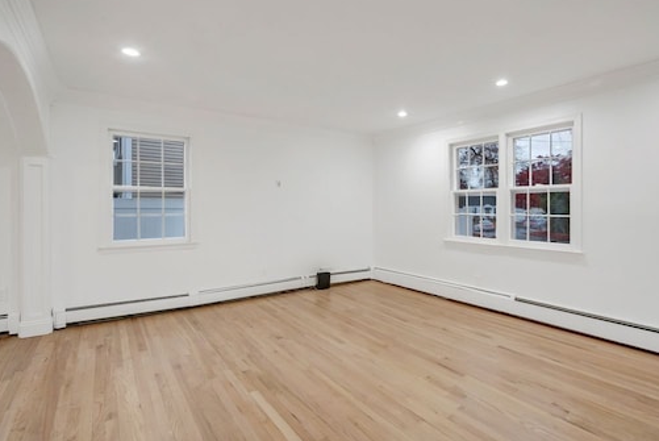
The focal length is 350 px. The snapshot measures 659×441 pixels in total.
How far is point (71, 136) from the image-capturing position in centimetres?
422

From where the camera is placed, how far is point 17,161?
154 inches

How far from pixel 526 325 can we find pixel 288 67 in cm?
381

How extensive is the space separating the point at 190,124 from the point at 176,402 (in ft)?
11.7

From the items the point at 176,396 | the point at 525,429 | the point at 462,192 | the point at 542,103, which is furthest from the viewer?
the point at 462,192

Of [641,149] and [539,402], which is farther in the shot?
[641,149]

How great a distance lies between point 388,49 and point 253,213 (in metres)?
3.23

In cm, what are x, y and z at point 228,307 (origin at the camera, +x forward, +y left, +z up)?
(486, 137, -119)

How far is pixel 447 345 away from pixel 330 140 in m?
3.94

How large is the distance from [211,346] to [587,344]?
147 inches

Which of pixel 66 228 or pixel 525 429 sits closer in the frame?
pixel 525 429

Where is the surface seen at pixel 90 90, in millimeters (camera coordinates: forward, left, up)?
(4238, 2767, 1516)

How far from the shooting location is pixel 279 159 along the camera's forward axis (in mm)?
5576

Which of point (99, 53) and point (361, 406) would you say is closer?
point (361, 406)

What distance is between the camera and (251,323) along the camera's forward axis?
13.8 ft

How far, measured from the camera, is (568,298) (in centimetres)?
370

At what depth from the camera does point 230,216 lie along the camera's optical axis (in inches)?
204

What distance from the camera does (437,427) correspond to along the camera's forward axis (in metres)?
2.15

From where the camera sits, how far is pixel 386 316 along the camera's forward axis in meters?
4.36

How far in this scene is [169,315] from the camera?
14.9 ft

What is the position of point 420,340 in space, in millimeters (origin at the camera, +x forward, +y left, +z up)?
(3561, -952, -1243)

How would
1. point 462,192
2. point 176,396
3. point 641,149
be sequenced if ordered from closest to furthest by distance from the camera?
point 176,396 < point 641,149 < point 462,192

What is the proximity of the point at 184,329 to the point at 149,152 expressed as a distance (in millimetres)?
2370
